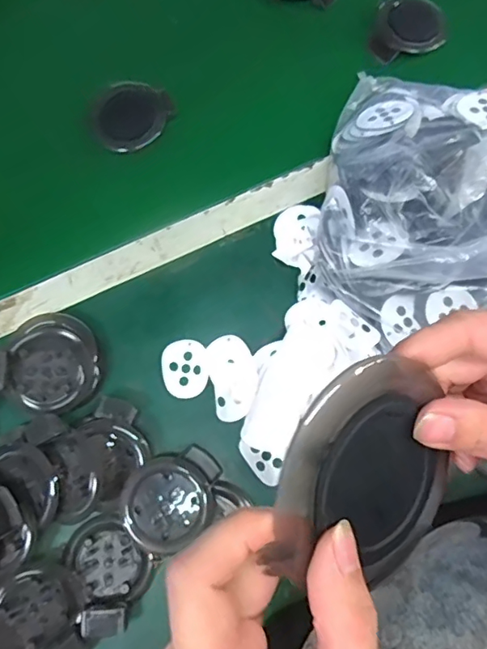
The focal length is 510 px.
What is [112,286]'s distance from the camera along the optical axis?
1.912 feet

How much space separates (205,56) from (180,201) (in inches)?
9.35

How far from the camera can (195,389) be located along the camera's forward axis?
55.3 cm

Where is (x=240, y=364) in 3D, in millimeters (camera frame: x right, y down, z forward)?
(-3, 43, 556)

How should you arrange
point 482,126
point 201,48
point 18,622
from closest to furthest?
1. point 18,622
2. point 482,126
3. point 201,48

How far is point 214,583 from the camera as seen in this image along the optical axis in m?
0.149

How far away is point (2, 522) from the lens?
1.622 feet

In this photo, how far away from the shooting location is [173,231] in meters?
0.594

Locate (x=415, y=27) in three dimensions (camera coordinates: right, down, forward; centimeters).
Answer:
(21.9, -37.7, 65.4)

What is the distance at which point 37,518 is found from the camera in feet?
1.653

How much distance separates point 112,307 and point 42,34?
448 mm

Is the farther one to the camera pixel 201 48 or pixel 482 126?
pixel 201 48

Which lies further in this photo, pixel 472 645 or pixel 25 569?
pixel 25 569

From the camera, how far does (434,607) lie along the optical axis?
0.889 feet

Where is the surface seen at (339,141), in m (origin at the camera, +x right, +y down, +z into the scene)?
(0.110, -0.211, 0.592)

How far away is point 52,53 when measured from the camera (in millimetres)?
755

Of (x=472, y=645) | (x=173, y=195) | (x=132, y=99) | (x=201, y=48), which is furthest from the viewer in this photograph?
(x=173, y=195)

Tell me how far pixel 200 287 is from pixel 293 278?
10.6 cm

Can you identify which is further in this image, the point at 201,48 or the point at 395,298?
the point at 201,48

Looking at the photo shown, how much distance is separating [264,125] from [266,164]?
67 mm

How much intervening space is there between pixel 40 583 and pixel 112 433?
0.508ft

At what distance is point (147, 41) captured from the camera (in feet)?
2.530

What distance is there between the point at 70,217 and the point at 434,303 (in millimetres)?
607
